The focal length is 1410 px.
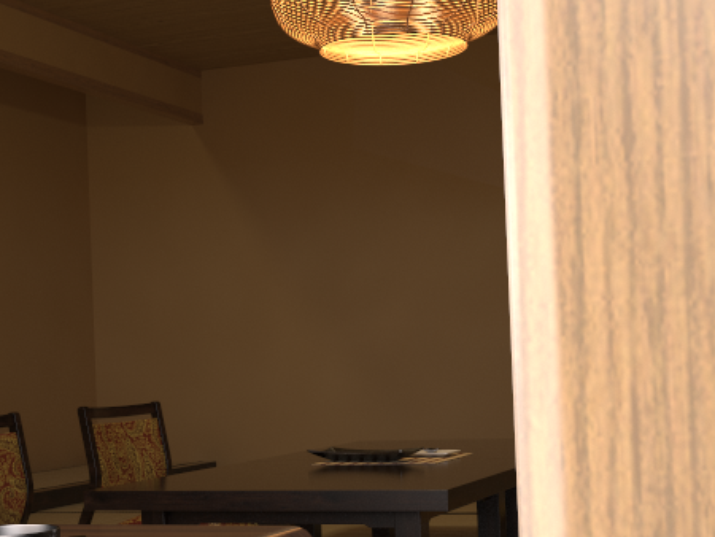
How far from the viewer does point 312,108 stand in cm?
848

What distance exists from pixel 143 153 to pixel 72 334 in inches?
48.0

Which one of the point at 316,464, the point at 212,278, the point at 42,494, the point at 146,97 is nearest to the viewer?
the point at 316,464

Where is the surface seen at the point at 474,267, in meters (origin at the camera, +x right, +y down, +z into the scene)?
(0.67, 0.00, 8.07)

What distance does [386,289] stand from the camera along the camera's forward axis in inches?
325

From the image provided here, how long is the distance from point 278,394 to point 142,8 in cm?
250

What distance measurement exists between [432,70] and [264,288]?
64.7 inches

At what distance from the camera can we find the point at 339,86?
8.42 meters

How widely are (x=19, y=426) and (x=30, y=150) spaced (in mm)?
4155

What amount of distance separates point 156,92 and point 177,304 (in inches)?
53.0

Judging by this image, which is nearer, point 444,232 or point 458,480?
point 458,480

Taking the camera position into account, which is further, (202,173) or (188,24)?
(202,173)

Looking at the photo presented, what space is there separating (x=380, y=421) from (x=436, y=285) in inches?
34.1

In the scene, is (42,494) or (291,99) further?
(291,99)

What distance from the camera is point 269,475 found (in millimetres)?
3921

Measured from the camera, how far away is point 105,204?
8967 millimetres

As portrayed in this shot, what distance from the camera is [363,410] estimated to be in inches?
326

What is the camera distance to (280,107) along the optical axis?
337 inches

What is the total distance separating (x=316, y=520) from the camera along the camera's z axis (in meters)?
3.55

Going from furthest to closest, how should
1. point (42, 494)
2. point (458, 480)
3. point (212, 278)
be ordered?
point (212, 278), point (42, 494), point (458, 480)

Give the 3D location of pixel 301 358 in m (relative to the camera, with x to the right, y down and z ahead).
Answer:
(-0.34, 0.54, 8.43)

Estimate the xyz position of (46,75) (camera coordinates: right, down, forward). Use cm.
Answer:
(-157, -97, 716)

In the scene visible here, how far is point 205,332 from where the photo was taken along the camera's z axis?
8.67m
